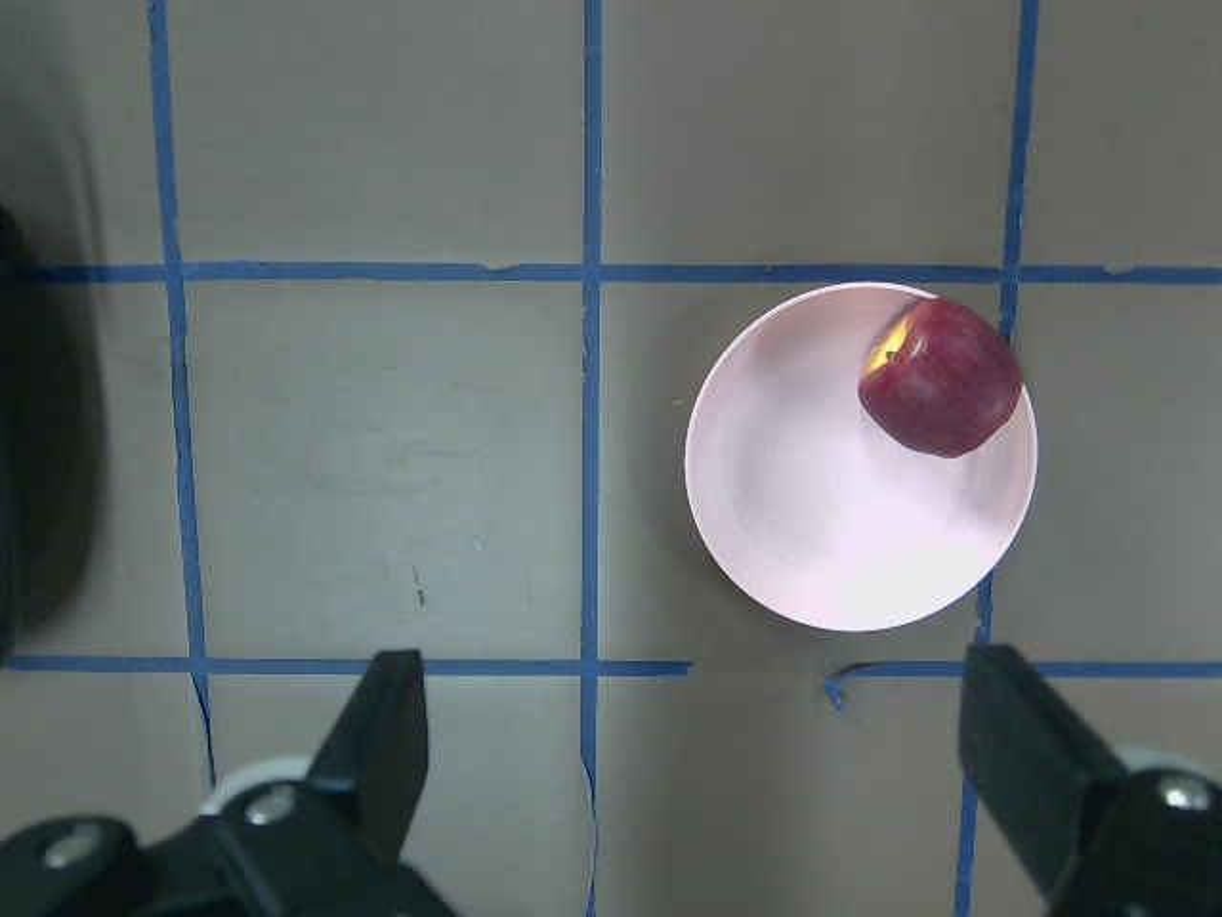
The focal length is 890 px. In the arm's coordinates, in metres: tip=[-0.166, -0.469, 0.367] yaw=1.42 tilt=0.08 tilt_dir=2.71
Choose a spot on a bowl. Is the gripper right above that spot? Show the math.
Bowl: at (846, 530)
Where the gripper would land: (646, 443)
Offset right in the picture ≈ 0.117 m
Offset up in the picture ≈ -0.054 m
Picture right, in the arm's axes = (cos(yaw), sin(yaw)) = (cos(1.42), sin(1.42)) = (0.150, 0.989)
Picture up, in the arm's axes = (-sin(yaw), cos(yaw)) = (-0.989, 0.150)
Move = offset right * picture right + offset up * picture up = 0.117 * (0.150, 0.989) + (-0.054) * (-0.989, 0.150) = (0.071, 0.108) m
Target = tip + move = (-0.166, -0.469) + (0.071, 0.108) = (-0.095, -0.361) m
Length of the move = sqrt(0.071^2 + 0.108^2) = 0.129 m
Lined up (within 0.02 m)? 0.129 >= 0.02, so no
